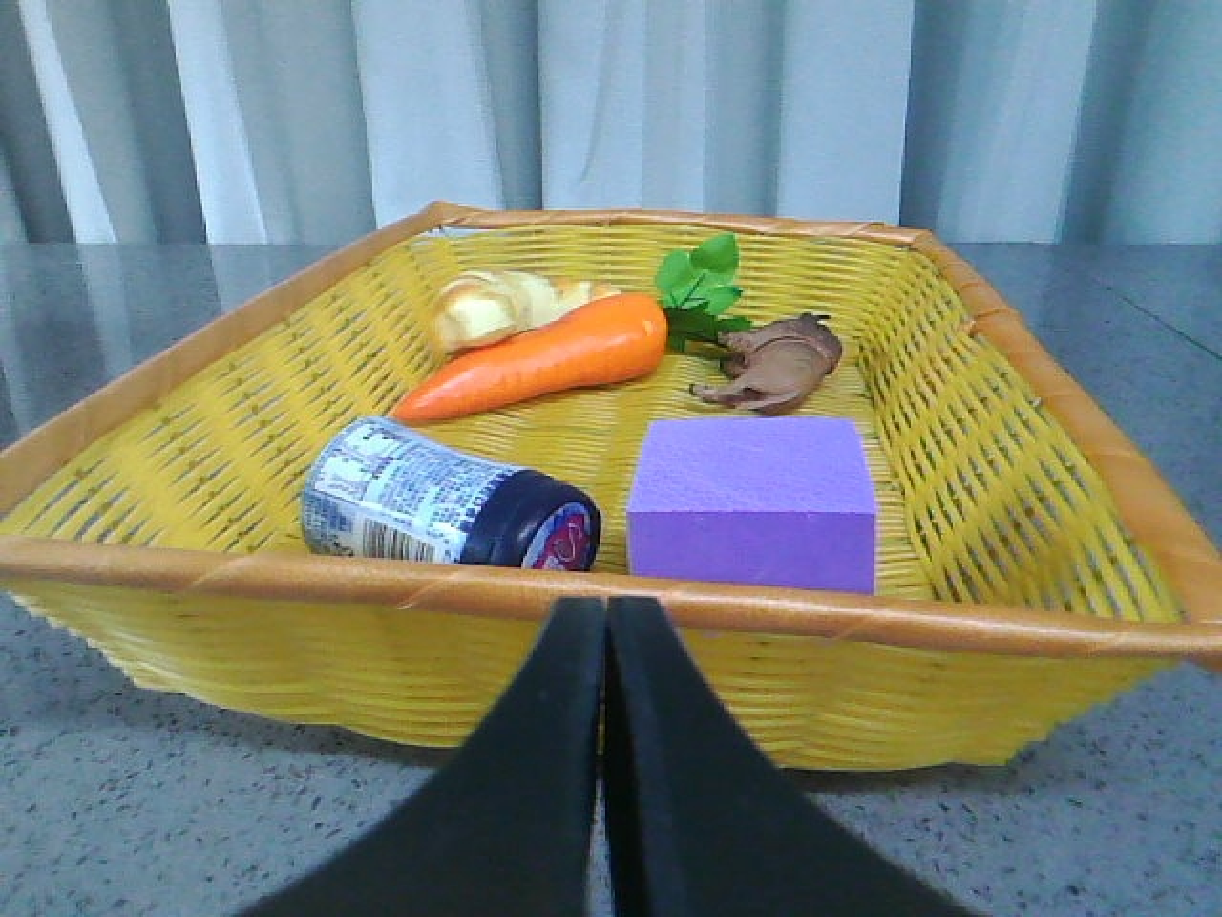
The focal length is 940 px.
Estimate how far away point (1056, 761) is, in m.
0.251
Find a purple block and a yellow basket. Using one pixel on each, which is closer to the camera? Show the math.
Purple block: pixel (755, 501), depth ~ 23.5 cm
Yellow basket: pixel (917, 619), depth ~ 18.0 cm
Compare the depths: 18.0 < 23.5
Answer: yellow basket
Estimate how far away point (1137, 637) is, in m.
0.177
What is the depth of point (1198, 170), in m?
0.701
